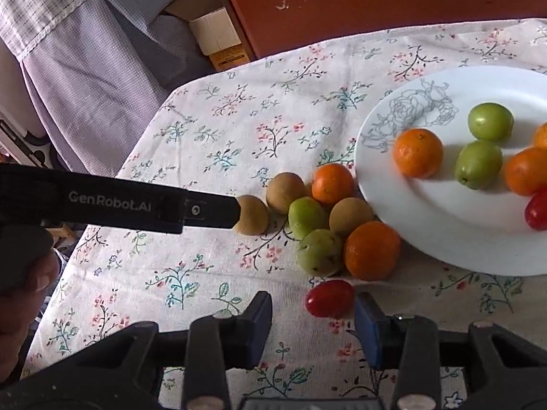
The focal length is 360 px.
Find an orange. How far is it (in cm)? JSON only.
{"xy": [372, 247], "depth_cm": 18.3}
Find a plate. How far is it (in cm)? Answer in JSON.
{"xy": [474, 230], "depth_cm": 19.2}
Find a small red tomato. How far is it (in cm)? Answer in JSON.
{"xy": [546, 208], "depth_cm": 16.8}
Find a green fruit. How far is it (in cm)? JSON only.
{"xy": [479, 160], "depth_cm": 19.7}
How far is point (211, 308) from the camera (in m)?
0.223
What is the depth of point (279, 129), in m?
0.326
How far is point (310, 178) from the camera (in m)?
0.267
